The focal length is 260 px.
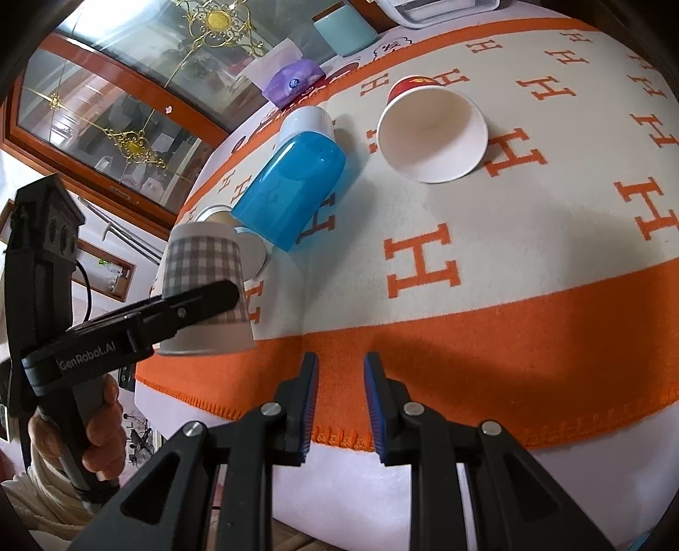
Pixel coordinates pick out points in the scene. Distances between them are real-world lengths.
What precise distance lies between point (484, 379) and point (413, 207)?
0.399ft

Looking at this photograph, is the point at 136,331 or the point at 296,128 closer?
the point at 136,331

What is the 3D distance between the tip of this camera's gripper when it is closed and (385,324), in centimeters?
4.0

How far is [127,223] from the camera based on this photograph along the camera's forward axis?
1117 millimetres

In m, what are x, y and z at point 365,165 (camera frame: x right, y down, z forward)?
(0.023, -0.117, 0.219)

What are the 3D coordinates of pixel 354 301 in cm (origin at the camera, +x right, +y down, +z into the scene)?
(1.0, 0.7, 17.3)

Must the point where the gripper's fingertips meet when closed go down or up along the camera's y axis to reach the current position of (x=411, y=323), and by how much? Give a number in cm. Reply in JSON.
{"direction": "up", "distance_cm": 1.8}

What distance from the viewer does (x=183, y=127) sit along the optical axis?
664mm

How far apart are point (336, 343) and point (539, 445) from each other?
138 mm

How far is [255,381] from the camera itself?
20.5 centimetres

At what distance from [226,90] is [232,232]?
804mm

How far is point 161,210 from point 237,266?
1.413 metres

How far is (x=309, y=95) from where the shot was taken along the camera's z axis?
1.366 feet

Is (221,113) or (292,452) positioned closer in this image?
(292,452)

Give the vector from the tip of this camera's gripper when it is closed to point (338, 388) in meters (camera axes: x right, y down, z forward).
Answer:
(-0.002, 0.024, 0.027)

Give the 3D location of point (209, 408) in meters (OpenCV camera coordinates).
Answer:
(-0.142, 0.126, 0.236)

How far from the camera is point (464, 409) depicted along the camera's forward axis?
109 millimetres

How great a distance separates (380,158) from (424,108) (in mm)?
87

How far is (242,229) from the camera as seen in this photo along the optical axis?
0.748 ft

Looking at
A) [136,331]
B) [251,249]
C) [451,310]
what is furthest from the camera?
[251,249]

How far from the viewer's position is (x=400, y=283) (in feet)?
0.517

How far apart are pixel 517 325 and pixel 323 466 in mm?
144

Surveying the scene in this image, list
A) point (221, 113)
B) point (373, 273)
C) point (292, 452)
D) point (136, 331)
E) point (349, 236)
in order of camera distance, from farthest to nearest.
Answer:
1. point (221, 113)
2. point (349, 236)
3. point (373, 273)
4. point (136, 331)
5. point (292, 452)

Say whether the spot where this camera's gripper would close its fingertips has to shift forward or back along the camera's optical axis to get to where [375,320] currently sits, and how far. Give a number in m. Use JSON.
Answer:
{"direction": "forward", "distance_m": 0.030}

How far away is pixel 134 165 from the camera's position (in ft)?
3.001

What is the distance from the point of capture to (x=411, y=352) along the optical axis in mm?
138
